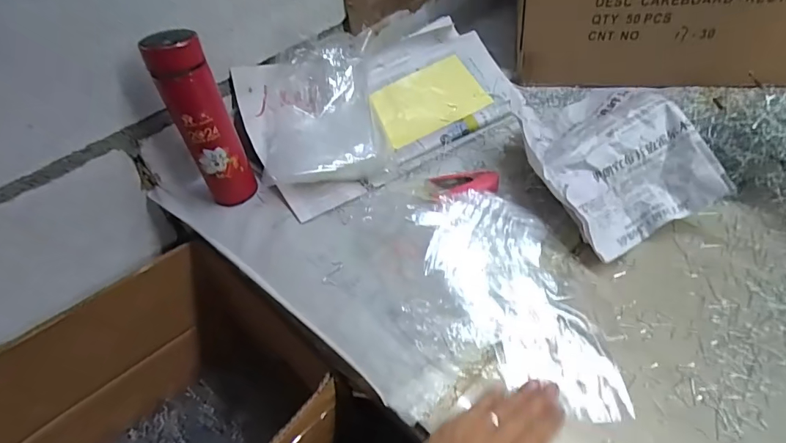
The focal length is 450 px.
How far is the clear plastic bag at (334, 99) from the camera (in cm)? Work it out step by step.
Edge pixels: (331, 35), (330, 181)
True size: about 21.9 cm
Apparent size = sqrt((331 - 330)^2 + (181 - 35)^2) = 146 px
Distance from the camera = focal length * true size / apparent size = 450 * 21.9 / 146 = 67.5 cm
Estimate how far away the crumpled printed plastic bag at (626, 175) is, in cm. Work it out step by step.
Edge pixels: (524, 106), (610, 261)
True size: about 22.6 cm
Apparent size = sqrt((610 - 524)^2 + (261 - 106)^2) = 177 px
Distance from the camera = focal length * true size / apparent size = 450 * 22.6 / 177 = 57.5 cm
